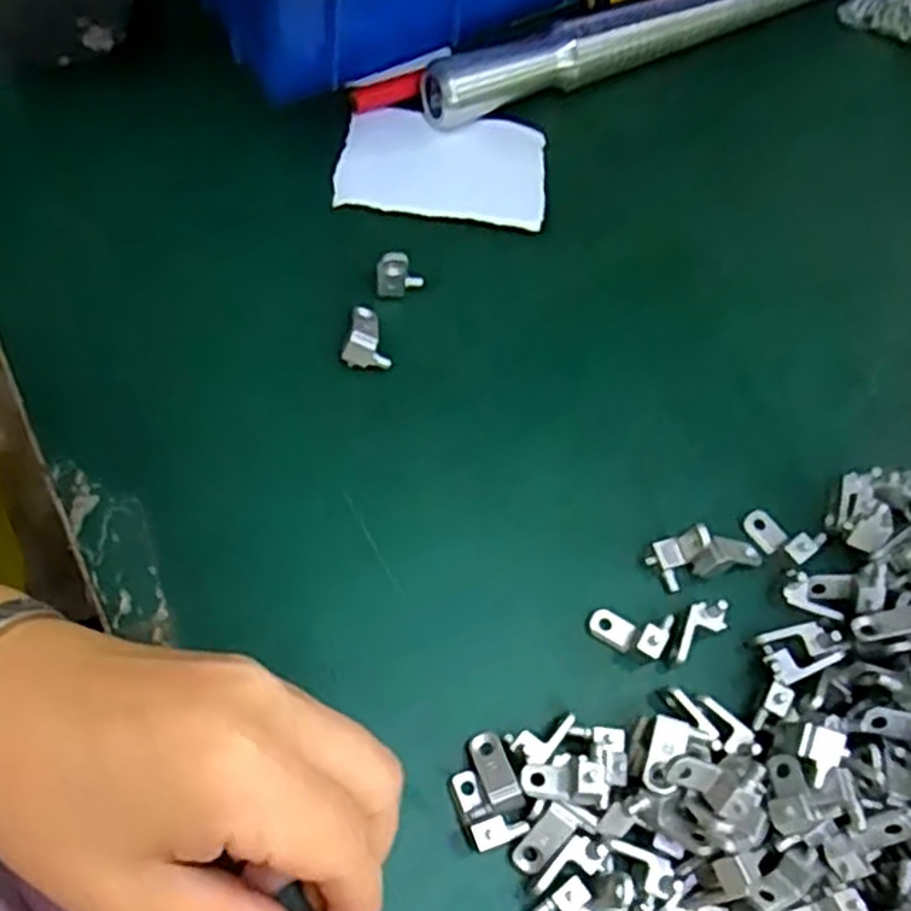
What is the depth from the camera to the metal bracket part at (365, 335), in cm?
30.4
